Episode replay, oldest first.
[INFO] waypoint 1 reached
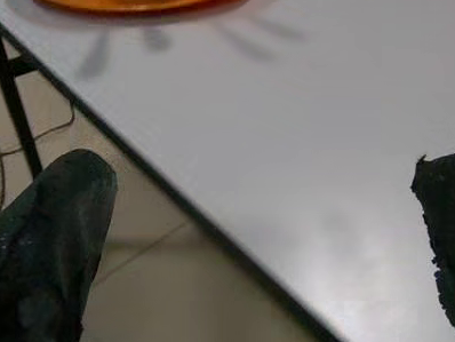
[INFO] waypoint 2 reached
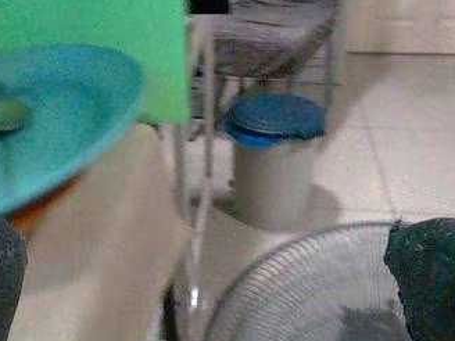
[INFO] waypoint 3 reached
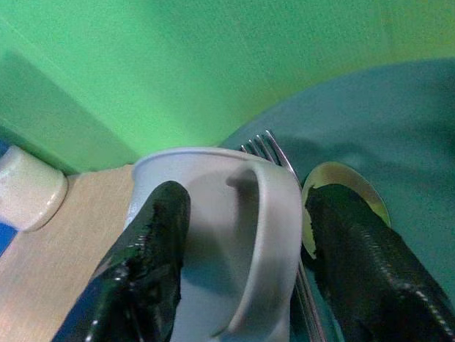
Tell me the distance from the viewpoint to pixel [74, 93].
That's 32.8cm.
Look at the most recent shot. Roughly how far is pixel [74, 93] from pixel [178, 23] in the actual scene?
Looks like 16.7cm.
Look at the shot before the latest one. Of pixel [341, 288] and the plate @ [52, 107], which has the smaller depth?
Closer: the plate @ [52, 107]
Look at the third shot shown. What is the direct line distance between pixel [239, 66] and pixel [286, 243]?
Straight line: 19.5cm.
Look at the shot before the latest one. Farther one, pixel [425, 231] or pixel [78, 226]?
pixel [78, 226]
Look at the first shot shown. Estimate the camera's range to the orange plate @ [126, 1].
The depth is 37.4cm.
